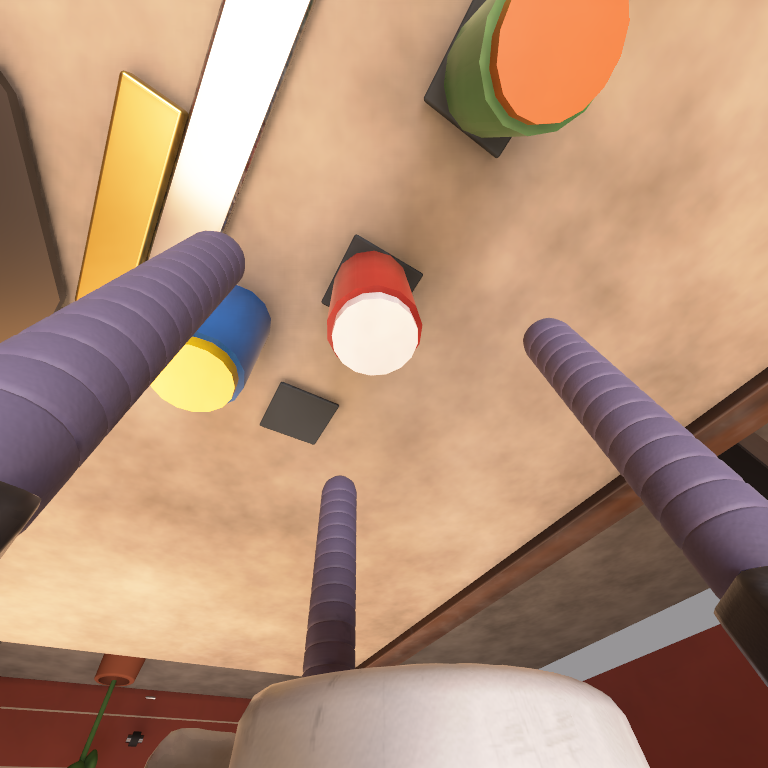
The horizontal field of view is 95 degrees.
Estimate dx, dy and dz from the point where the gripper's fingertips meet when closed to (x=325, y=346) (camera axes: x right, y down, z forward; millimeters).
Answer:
(-34, -20, 89)

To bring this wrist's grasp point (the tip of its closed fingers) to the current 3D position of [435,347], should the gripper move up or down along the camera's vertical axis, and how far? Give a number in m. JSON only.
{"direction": "up", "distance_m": 0.020}

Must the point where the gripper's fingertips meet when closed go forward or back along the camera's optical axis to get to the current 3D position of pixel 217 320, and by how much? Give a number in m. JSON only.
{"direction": "forward", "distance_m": 0.027}

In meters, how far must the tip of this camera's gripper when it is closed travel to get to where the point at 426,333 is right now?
0.098

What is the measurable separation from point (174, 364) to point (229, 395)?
2.7 cm

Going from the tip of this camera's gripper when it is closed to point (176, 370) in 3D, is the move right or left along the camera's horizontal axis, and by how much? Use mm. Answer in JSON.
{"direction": "left", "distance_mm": 88}

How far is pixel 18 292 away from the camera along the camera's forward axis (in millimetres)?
191

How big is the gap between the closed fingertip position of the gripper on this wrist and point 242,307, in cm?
9.3

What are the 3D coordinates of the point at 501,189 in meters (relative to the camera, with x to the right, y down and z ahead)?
(0.062, -0.102, 0.183)

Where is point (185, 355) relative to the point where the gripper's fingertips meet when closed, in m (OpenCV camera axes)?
(-0.082, -0.008, 0.011)

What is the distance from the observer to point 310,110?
0.160 metres

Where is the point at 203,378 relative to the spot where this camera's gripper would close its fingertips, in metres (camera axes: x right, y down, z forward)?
(-0.078, 0.002, 0.019)

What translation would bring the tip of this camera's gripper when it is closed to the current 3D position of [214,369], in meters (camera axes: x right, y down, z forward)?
(-0.072, -0.002, 0.016)

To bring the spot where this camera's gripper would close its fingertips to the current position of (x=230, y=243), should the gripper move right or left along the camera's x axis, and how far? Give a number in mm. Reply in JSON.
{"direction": "left", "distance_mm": 39}

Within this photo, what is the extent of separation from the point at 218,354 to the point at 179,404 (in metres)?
0.035

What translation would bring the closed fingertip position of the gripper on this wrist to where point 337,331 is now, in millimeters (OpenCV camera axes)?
(-15, -18, 9)

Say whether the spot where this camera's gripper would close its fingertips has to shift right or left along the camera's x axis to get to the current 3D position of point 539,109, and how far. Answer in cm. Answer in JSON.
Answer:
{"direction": "right", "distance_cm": 5.4}

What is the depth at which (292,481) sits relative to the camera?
304 mm

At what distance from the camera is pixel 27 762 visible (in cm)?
265.3

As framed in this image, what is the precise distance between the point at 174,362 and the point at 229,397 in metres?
0.028
